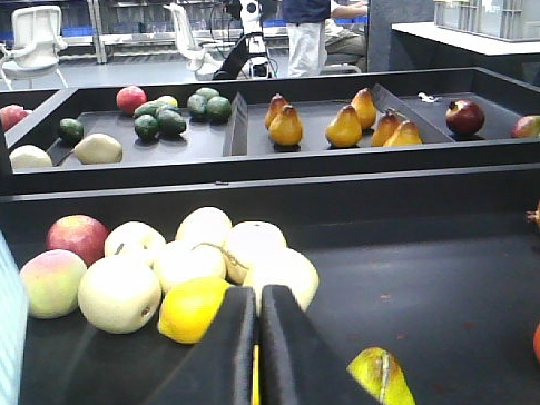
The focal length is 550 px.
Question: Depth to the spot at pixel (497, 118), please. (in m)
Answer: 1.330 m.

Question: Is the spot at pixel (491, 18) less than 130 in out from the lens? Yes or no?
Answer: Yes.

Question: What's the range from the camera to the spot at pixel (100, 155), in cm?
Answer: 103.9 cm.

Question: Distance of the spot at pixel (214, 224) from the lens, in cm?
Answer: 70.4 cm.

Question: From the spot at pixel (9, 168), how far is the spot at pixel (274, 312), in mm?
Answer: 873 mm.

